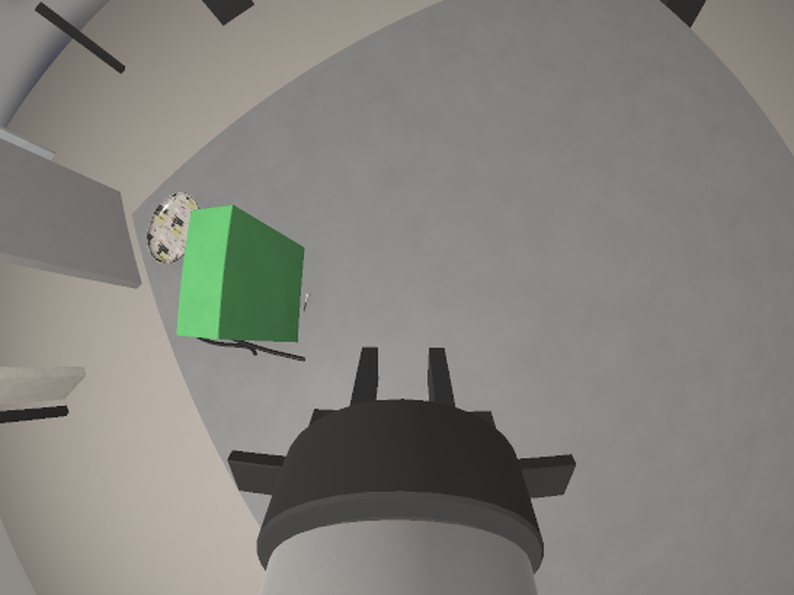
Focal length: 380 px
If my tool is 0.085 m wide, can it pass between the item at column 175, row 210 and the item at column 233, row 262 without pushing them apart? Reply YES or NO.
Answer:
YES
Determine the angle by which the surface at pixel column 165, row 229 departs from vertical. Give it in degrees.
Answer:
90°
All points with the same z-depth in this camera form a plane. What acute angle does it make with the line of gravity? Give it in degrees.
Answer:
77°
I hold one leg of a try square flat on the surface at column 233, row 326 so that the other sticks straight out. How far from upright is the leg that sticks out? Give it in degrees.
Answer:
90°
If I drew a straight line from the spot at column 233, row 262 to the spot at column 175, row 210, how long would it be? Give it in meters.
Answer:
0.350 m
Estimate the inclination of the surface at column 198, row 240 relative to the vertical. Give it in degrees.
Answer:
90°
